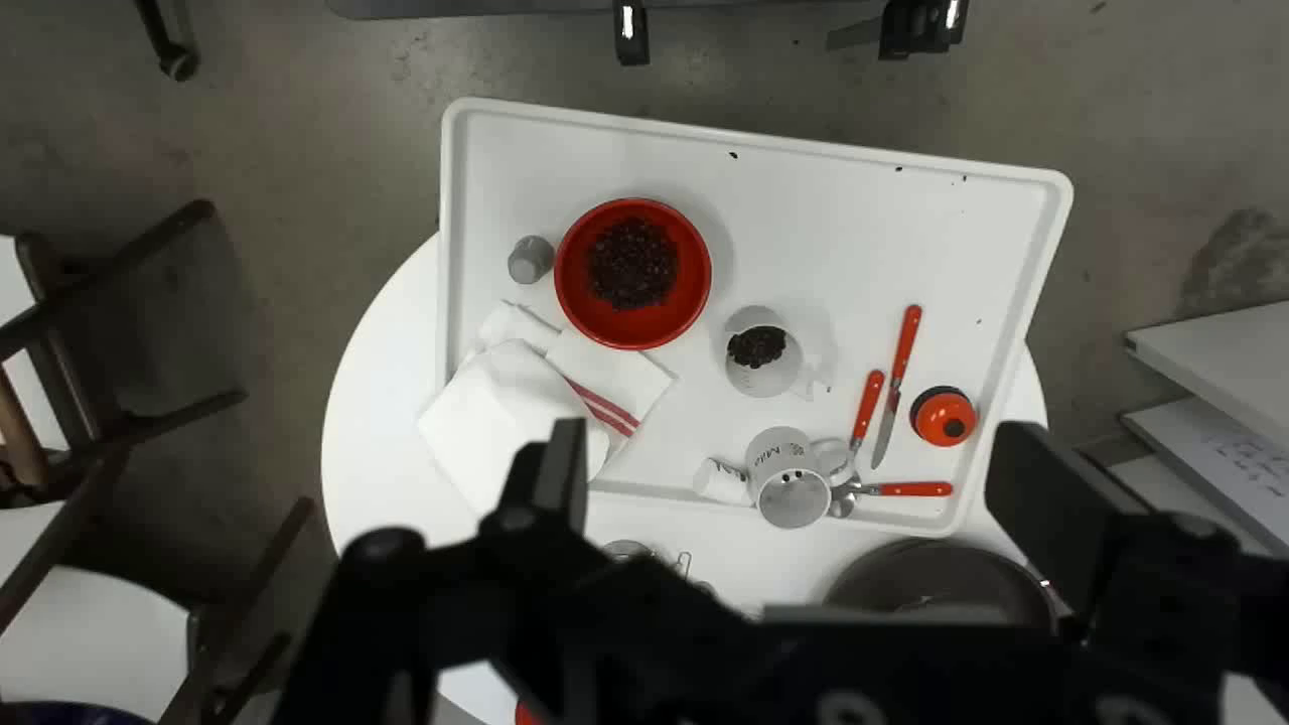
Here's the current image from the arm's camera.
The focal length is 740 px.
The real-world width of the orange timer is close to 7 centimetres.
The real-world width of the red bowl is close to 17 centimetres.
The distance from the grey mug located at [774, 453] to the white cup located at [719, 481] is 8 centimetres.
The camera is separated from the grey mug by 87 centimetres.
